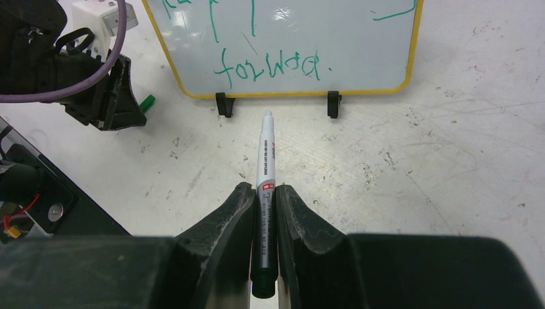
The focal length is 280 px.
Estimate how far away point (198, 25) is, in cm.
32.6
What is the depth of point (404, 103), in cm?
34.1
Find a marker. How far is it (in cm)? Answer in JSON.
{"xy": [263, 275], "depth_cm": 10.1}
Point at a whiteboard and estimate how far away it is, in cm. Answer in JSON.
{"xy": [249, 47], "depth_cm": 33.2}
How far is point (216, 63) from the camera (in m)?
0.356
